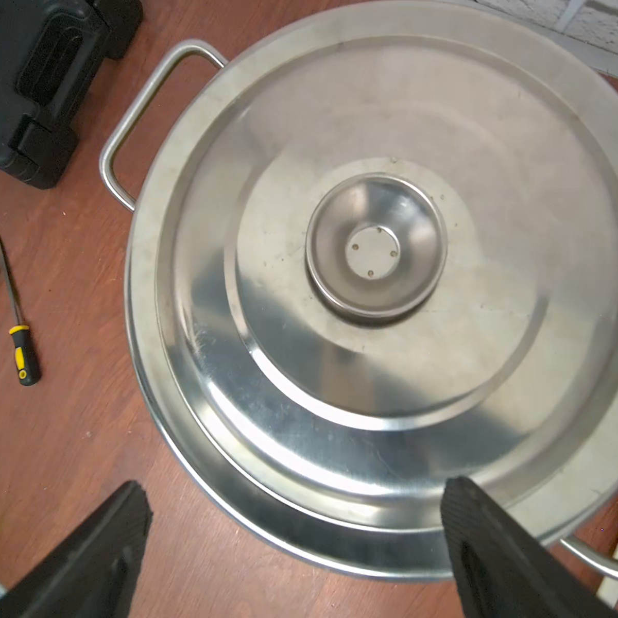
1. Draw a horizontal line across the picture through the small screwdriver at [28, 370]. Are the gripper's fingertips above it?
no
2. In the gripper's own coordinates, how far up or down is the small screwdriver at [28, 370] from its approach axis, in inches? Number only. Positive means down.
5.0
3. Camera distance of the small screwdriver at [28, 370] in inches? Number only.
14.0
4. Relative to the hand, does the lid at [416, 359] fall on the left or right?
right
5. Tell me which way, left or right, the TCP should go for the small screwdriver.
left
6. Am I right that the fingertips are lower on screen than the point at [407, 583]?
no
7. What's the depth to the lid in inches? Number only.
6.3
